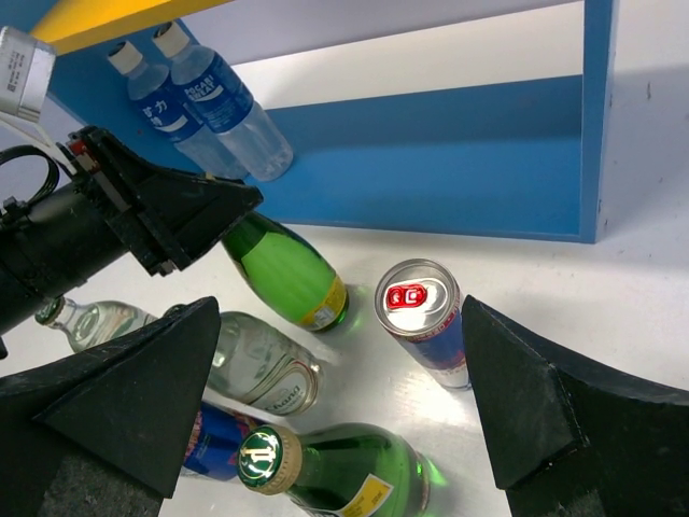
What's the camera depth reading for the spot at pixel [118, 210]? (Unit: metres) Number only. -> 0.261
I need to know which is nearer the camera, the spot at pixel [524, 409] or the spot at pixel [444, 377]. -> spot at pixel [524, 409]
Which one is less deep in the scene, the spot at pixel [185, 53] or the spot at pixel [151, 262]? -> spot at pixel [151, 262]
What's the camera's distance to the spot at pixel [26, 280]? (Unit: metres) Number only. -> 0.246
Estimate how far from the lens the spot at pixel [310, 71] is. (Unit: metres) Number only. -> 0.685
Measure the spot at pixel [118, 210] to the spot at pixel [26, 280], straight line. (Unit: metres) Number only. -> 0.065
